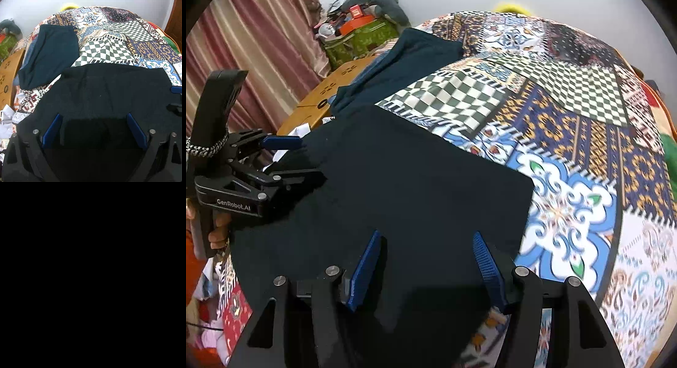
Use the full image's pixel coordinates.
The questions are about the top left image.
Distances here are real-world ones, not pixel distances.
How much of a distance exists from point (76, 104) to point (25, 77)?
0.808 ft

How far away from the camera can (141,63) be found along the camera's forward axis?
20.9cm

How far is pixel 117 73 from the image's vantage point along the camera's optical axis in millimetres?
142

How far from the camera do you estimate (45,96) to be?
6.14 inches

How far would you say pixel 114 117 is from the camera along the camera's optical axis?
4.43 inches

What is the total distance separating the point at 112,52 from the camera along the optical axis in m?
0.212

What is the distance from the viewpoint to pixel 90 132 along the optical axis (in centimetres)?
10.7

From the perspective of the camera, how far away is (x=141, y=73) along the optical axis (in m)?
0.143

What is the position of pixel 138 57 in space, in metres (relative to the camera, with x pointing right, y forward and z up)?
(0.142, 0.218, 0.103)

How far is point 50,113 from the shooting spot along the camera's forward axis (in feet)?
0.442

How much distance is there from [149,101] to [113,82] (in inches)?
2.72

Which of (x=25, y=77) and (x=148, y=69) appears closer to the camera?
(x=148, y=69)

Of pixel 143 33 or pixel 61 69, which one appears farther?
pixel 143 33

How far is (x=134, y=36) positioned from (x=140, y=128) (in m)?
0.415

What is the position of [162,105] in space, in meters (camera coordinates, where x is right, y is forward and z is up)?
(0.124, 0.111, -0.026)

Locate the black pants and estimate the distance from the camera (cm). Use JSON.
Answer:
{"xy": [107, 98], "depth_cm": 12.6}

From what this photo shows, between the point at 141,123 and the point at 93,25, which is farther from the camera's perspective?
the point at 93,25

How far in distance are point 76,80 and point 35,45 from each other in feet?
1.042
